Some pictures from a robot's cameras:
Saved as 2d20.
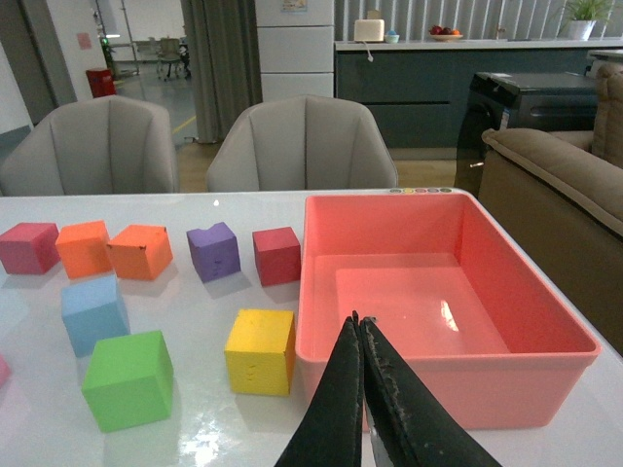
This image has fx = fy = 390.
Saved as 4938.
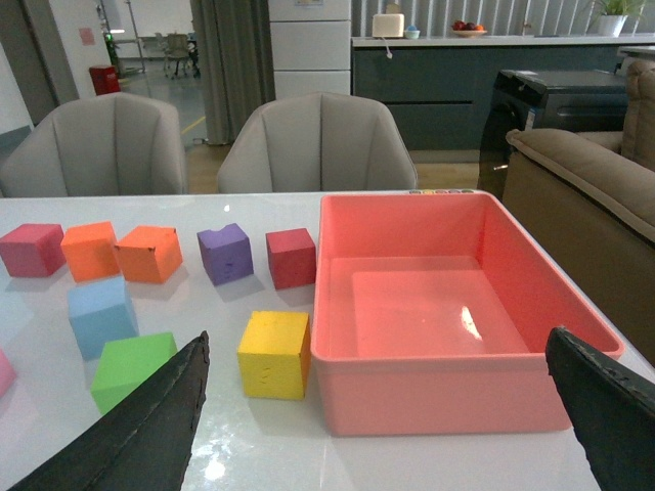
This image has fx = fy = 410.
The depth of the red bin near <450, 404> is 13.4 in.
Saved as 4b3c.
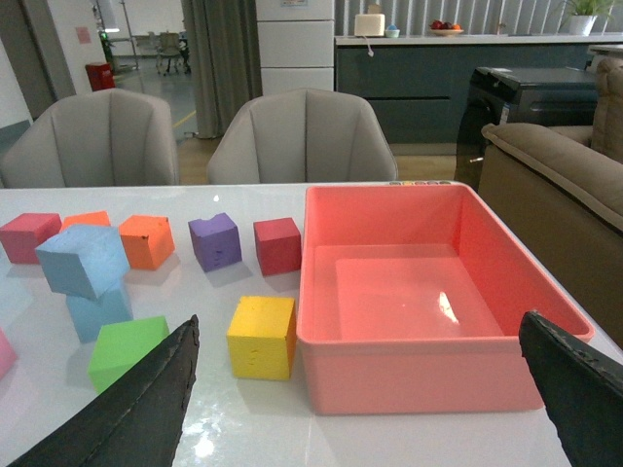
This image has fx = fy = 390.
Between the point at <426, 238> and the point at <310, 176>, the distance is 21.3 in.
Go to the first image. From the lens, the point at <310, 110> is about 41.4 in away.
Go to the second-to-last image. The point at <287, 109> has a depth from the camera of 41.2 in.
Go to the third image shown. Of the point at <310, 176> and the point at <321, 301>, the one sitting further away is the point at <310, 176>.
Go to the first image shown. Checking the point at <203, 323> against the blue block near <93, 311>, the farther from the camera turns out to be the point at <203, 323>.
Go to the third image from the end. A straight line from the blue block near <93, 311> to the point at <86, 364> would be 2.6 in long.
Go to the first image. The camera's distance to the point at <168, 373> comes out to 15.6 in.
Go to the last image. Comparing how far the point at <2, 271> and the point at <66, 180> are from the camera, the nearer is the point at <2, 271>.
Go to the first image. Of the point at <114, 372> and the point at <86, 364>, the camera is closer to the point at <114, 372>.
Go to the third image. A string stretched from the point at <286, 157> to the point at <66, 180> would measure 25.6 in.
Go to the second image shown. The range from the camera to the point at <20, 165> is 40.8 in.
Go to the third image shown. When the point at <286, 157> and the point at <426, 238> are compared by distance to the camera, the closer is the point at <426, 238>.
